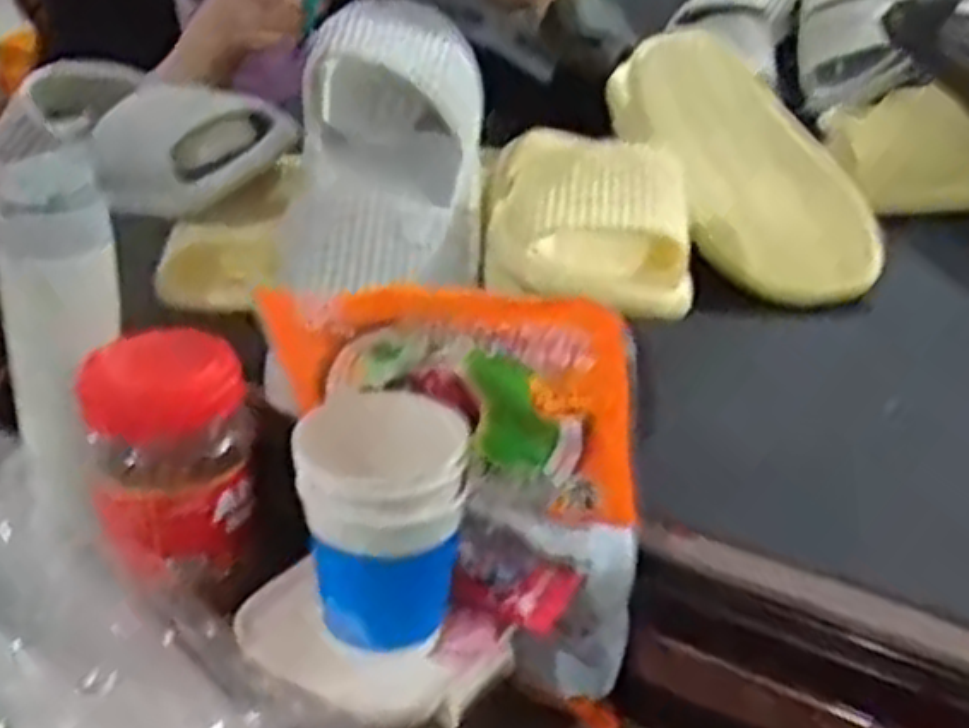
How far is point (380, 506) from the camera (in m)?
0.477
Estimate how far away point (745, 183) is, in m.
0.748
